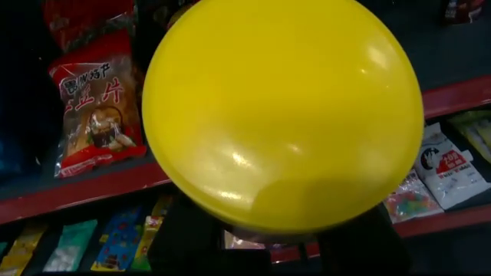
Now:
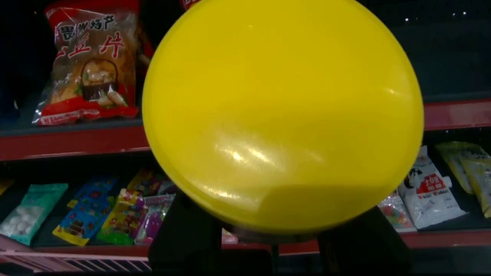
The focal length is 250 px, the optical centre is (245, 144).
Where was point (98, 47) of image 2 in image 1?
[100, 96]
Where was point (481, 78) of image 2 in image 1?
[475, 54]
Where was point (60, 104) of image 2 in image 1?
[76, 155]
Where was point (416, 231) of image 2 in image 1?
[444, 211]
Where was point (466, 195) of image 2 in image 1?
[489, 166]
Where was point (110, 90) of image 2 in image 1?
[118, 133]
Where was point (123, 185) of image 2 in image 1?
[148, 212]
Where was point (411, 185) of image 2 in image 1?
[430, 165]
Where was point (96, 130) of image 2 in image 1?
[112, 174]
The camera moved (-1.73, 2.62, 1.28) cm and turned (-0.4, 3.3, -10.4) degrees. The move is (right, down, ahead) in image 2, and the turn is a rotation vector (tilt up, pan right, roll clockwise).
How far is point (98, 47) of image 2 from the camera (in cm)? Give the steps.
Same point in image 1: (100, 96)
Lens distortion: small
Corrected for the turn = (100, 96) rotated by (0.4, -3.3, 10.4) degrees = (92, 65)
Parallax in y = 65 − 47 = 18 px
Pixels from centre = 65 − 144 = -79 px
Depth = (focal length × move down − pixels from centre × move ahead) / parallax = (250 × 2.62 − (-79) × 1.28) / 18 = (655 − (-101.12)) / 18 = 756.12 / 18 = 42.0 cm
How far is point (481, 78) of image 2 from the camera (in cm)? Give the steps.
Same point in image 1: (475, 54)
Lens distortion: small
Corrected for the turn = (475, 54) rotated by (0.4, -3.3, 10.4) degrees = (462, 96)
Parallax in x = 462 − 481 = -19 px
Pixels from centre = 462 − 245 = 217 px
Depth = (focal length × move right − pixels from centre × move ahead) / parallax = (250 × (-1.73) − 217 × 1.28) / (-19) = (-432.5 − 277.76) / (-19) = -710.26 / (-19) = 37.4 cm
